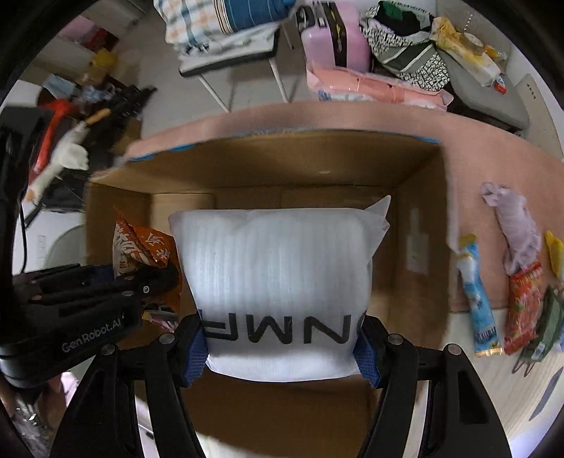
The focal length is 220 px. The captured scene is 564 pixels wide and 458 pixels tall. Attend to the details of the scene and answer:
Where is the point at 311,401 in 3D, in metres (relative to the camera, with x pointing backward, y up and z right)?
(-0.190, -0.180, 0.034)

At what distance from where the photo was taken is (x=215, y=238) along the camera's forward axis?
95 mm

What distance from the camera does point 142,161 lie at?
0.144 meters

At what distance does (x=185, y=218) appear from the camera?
10.0 cm

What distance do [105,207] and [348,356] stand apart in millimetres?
282

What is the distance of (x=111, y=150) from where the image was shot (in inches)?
46.29

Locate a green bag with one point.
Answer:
(550, 317)

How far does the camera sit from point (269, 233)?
9.2 centimetres

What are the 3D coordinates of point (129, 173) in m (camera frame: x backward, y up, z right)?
(-0.169, 0.064, -0.148)

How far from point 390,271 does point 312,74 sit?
0.669 m

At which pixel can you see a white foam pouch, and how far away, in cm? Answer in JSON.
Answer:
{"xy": [279, 271], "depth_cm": 8.9}

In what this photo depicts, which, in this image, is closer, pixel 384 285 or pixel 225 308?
pixel 225 308

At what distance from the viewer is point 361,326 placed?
0.088 m

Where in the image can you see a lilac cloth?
(515, 222)

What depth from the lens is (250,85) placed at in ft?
3.258

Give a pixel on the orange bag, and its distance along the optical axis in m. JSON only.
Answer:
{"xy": [141, 247], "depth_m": 0.133}

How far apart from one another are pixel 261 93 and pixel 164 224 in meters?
1.051

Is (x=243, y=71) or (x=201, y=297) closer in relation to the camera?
(x=201, y=297)

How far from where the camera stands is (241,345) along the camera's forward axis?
0.090m

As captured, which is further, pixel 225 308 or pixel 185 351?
pixel 225 308

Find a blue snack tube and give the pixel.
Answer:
[476, 292]

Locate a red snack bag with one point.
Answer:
[525, 303]

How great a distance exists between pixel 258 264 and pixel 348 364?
66mm
